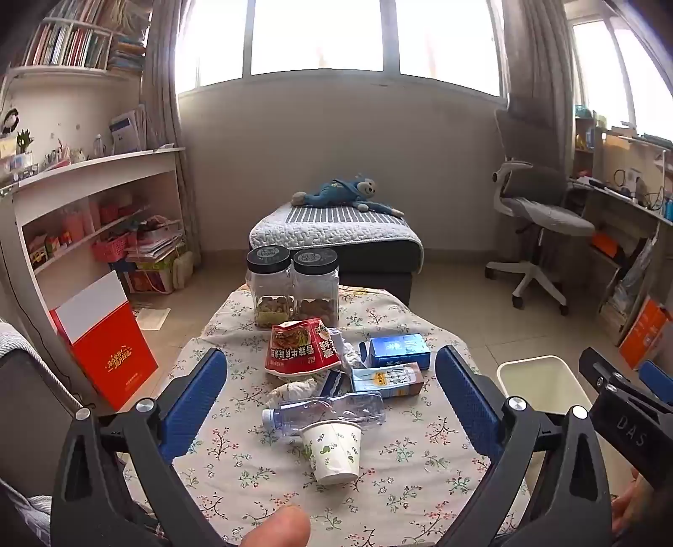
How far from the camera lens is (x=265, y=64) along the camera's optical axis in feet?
3.313

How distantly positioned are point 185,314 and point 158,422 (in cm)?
115.0

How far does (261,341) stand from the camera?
0.515m

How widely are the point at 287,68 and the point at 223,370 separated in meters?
1.500

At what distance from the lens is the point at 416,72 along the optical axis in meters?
1.025

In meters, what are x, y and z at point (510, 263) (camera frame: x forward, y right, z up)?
(1.228, 1.029, 0.086)

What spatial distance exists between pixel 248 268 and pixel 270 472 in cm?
37.6

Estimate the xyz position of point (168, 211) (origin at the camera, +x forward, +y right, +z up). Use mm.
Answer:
(1224, -917, 379)

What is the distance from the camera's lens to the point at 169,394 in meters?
0.075

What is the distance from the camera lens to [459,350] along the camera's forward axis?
0.481 m

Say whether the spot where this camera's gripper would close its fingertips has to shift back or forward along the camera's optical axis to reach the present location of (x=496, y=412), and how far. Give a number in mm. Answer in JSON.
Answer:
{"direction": "back", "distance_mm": 67}

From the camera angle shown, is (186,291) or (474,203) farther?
(474,203)

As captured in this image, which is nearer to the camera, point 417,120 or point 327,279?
point 327,279

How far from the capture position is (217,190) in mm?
1305

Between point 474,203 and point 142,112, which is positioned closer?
point 142,112

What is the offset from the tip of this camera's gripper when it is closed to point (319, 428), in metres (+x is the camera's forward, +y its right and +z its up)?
(0.160, -0.015, -0.156)

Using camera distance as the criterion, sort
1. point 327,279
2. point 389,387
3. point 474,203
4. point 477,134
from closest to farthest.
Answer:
point 389,387 → point 327,279 → point 477,134 → point 474,203

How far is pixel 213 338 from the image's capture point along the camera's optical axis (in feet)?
1.697

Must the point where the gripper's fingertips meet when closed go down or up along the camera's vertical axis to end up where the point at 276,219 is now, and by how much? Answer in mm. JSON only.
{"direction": "up", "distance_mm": 245}

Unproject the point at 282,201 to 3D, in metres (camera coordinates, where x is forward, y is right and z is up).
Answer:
(1.349, -0.267, 0.417)

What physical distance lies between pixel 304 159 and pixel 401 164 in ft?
1.688

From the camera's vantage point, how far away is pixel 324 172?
1281mm

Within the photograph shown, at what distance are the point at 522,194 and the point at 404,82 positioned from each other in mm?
861

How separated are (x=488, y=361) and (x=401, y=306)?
0.453 metres

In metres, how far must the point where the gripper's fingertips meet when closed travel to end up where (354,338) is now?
0.411

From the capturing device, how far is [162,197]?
3.880 ft

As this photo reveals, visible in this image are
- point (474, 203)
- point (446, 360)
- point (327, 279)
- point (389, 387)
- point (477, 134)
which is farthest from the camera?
point (474, 203)
